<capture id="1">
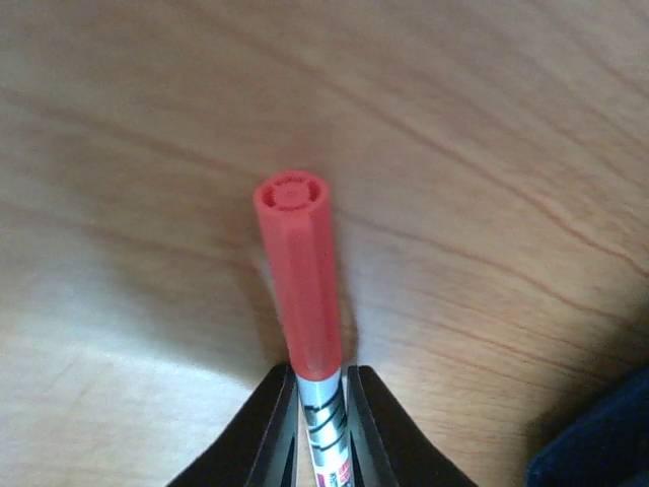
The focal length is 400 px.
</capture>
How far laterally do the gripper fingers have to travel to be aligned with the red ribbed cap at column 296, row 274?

0.005 metres to the left.

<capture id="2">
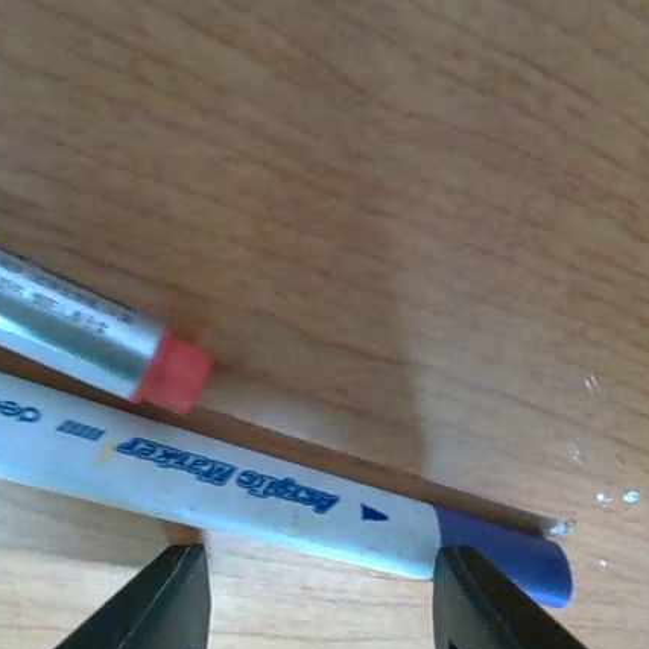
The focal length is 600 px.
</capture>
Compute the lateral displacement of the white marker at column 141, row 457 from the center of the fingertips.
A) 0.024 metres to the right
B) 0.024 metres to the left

B)

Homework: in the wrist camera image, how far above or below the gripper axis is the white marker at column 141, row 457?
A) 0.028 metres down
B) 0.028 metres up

B)

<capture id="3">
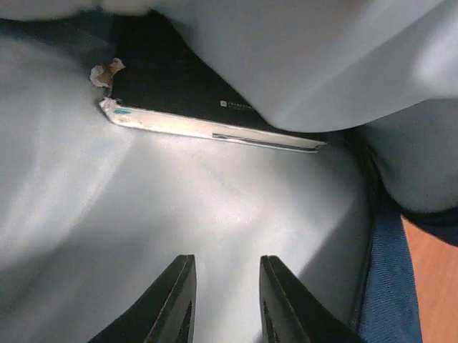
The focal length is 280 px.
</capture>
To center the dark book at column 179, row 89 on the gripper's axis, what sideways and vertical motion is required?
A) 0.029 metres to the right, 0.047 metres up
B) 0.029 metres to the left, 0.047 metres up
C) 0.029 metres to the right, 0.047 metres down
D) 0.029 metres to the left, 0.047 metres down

B)

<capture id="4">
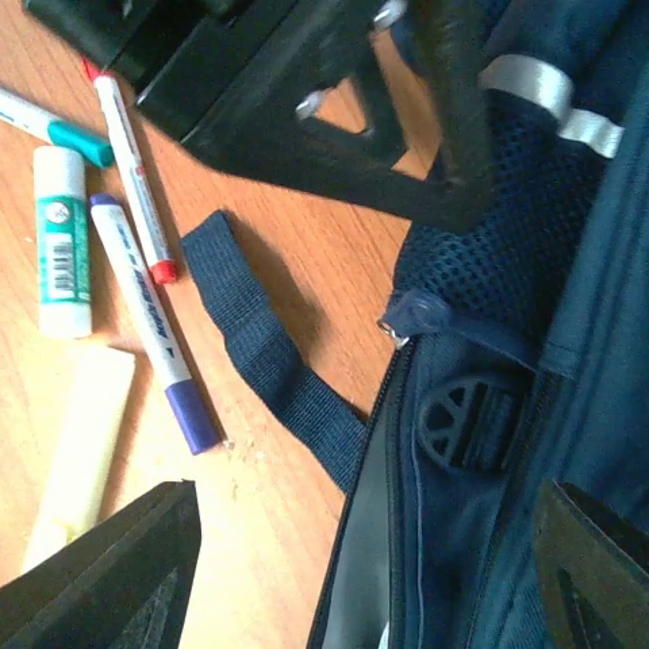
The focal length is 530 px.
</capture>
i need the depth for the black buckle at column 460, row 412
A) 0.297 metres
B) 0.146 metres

B)

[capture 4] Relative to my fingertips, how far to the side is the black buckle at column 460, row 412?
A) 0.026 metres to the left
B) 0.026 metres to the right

B)

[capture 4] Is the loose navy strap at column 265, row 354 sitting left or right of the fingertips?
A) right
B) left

B)

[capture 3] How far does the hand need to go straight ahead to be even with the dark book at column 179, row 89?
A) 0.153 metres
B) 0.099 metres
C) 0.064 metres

B)

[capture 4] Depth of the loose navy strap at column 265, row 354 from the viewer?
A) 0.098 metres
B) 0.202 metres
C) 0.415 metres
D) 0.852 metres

B)

